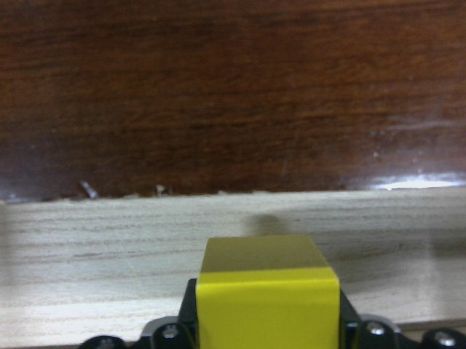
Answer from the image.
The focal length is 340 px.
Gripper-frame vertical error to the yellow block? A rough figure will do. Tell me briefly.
Approximately 2 cm up.
